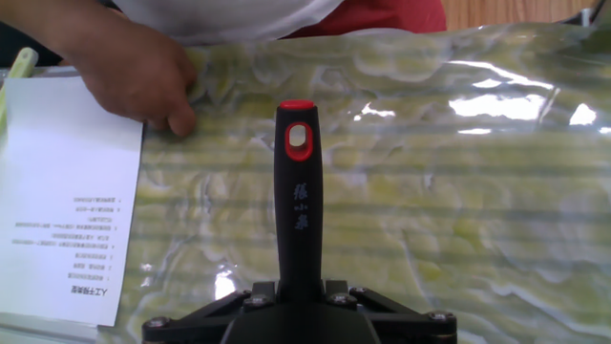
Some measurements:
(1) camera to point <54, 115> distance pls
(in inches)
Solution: It's about 22.2 inches away.
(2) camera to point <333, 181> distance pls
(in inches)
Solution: It's about 17.2 inches away.
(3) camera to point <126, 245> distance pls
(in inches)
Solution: It's about 19.3 inches away.
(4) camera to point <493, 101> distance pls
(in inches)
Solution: It's about 16.0 inches away.
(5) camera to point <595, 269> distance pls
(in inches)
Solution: It's about 13.9 inches away.
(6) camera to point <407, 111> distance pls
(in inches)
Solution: It's about 16.9 inches away.
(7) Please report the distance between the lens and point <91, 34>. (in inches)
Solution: Close to 15.1 inches.
